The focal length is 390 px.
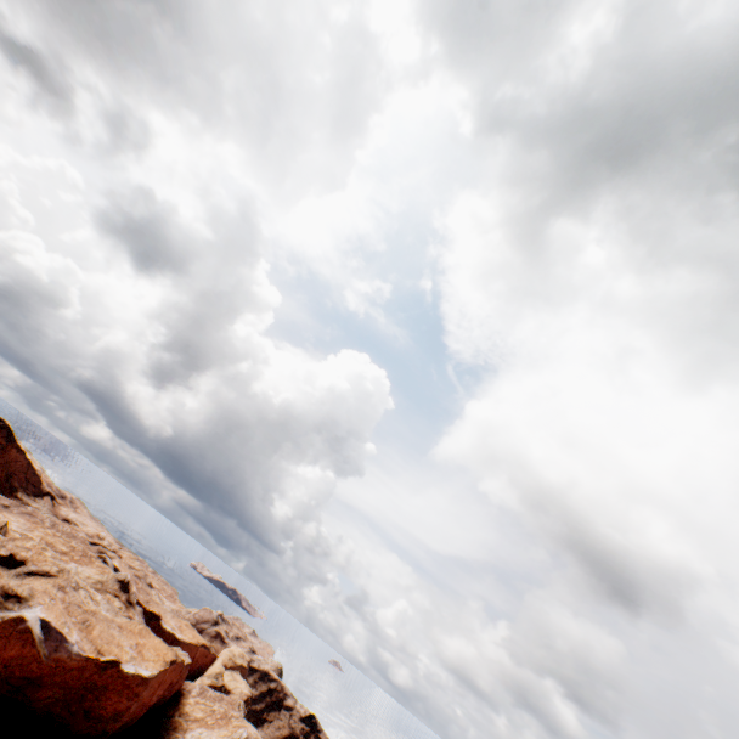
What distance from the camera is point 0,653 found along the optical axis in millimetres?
29499

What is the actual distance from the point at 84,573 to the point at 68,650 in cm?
2620

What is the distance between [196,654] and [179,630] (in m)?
5.08

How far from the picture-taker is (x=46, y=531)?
56.3 metres

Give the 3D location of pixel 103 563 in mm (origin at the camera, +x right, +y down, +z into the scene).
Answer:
(-41881, 30493, 61570)

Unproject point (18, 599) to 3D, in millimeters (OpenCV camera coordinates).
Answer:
(-29490, 19329, 32869)

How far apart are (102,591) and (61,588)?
16.3m

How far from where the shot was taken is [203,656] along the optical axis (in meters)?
70.0

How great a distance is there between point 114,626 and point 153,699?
9219 millimetres

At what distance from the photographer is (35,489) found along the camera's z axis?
7131 centimetres

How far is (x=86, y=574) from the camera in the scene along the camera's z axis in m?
55.0

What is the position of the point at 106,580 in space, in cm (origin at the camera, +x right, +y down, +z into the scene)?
(-3767, 3011, 5591)

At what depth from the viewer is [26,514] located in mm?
55622

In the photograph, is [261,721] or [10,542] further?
[261,721]

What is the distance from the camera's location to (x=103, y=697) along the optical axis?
37.2m

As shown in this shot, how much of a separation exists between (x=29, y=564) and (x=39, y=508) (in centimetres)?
3736

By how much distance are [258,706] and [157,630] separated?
28.9 metres

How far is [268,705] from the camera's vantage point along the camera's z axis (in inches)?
3038

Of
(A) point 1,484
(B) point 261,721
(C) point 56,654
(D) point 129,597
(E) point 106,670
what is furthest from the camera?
(B) point 261,721

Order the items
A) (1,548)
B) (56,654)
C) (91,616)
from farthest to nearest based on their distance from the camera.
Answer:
(91,616), (1,548), (56,654)

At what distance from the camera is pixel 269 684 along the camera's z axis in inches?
3131

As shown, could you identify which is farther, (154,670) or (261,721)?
(261,721)

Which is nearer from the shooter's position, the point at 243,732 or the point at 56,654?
the point at 56,654
